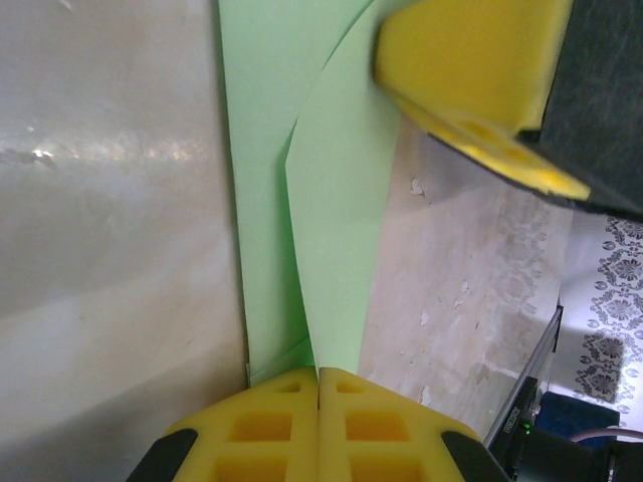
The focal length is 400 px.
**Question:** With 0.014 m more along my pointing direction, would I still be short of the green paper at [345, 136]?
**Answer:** Yes

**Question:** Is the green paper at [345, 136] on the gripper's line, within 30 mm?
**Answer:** No

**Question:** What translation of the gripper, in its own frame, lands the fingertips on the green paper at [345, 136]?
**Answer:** Right 0.006 m, up 0.054 m, forward 0.027 m

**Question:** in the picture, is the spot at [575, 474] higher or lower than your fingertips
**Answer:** Lower

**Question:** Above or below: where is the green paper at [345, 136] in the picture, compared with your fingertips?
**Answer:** Above

